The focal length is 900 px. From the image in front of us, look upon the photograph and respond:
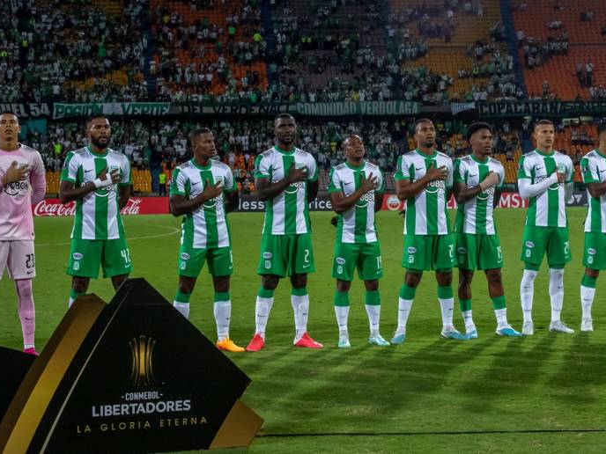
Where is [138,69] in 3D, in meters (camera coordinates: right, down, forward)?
(-7.73, -7.39, 42.15)

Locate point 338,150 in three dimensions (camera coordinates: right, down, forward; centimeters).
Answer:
(164, -355, 4143)

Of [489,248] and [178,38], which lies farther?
[178,38]

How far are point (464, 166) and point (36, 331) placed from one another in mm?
5301

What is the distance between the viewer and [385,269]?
17133mm

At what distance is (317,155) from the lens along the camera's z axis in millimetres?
40075

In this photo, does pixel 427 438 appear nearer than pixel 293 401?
Yes

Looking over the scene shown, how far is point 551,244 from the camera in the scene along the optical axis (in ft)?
33.7

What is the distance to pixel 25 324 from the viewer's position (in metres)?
8.61

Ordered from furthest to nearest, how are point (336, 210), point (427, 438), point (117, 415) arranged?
point (336, 210), point (427, 438), point (117, 415)

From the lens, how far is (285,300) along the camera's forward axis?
13.3 meters

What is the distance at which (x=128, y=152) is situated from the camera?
38463 millimetres

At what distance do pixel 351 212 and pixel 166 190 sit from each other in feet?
88.7

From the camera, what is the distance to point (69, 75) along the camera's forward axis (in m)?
40.5

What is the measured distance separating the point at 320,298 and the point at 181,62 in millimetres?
31562

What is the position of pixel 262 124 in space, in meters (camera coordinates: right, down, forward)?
(-1.88, -4.71, 41.23)

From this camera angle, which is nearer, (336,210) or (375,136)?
(336,210)

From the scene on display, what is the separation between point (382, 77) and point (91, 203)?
3607cm

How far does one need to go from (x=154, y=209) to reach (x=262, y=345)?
24127mm

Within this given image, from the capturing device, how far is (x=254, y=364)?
836cm

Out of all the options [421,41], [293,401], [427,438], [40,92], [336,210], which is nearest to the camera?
[427,438]

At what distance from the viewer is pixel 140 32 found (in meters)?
43.8

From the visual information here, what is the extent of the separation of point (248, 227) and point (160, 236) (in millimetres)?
3137
